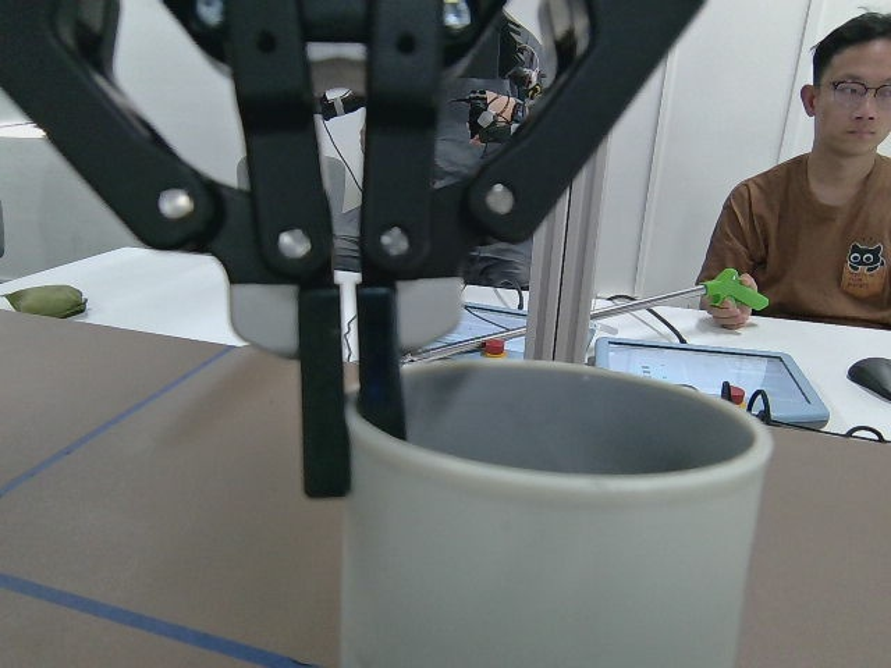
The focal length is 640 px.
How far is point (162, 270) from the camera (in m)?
1.471
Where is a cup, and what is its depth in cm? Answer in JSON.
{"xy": [558, 518], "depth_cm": 10.1}
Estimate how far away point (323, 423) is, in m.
0.129
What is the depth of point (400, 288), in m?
0.133
